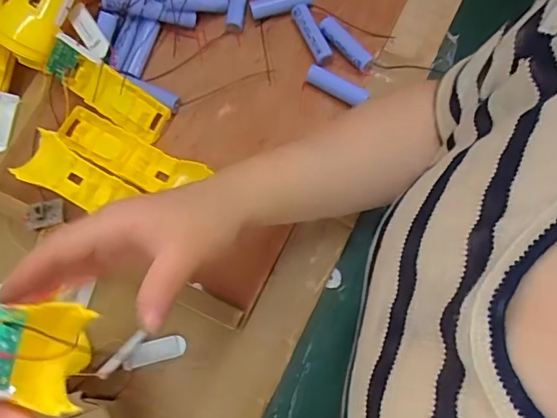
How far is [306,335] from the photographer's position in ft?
1.504

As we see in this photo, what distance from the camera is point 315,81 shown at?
48.8 centimetres

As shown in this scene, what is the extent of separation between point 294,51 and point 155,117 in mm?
160

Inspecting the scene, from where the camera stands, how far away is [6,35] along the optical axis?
45.6cm

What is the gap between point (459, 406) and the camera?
21.3 cm

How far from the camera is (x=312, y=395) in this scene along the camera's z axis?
1.478ft

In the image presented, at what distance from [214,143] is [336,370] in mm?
254

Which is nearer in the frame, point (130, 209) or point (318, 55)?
point (130, 209)

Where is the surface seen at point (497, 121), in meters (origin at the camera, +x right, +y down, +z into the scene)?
(0.130, -0.052, 0.279)

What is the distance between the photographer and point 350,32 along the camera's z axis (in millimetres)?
500

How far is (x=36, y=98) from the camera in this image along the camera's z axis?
48.6 cm

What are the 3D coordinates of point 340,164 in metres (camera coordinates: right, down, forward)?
(0.047, -0.033, 0.359)

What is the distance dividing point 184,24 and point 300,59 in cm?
12.5

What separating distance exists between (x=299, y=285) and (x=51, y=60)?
323mm

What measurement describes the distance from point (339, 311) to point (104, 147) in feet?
0.925

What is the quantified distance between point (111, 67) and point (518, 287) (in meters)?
0.422

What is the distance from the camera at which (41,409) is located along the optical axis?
0.228m

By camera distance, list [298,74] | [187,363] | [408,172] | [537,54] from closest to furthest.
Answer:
1. [537,54]
2. [408,172]
3. [187,363]
4. [298,74]

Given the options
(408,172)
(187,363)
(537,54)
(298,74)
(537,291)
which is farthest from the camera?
(298,74)

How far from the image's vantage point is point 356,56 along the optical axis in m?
0.489

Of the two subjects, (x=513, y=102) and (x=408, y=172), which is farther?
(x=408, y=172)

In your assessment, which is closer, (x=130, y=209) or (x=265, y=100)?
(x=130, y=209)

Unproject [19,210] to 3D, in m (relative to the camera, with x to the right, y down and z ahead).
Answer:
(-0.246, 0.002, 0.475)
